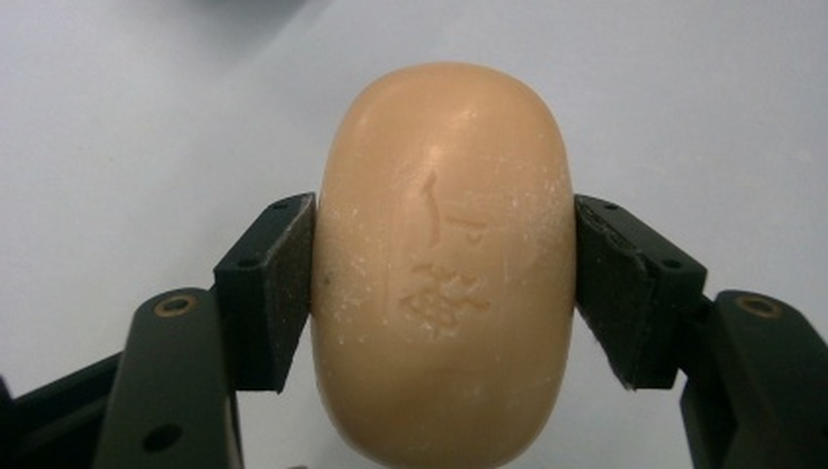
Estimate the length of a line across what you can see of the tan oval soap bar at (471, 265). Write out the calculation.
Real size ≈ 5.6 cm
Edge pixels: (315, 261), (573, 269)
Size in the image = √((573 − 315)² + (269 − 261)²) = 258 px
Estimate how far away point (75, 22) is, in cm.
21.2
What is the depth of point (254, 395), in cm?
17.3
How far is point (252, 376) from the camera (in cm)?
7.7
